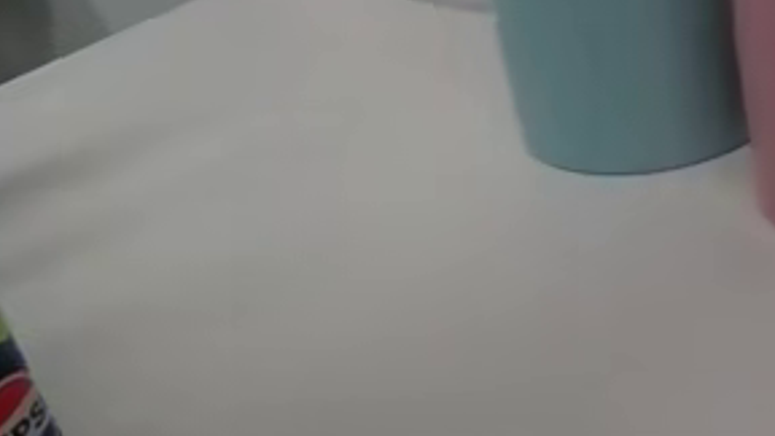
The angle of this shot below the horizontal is 28°.
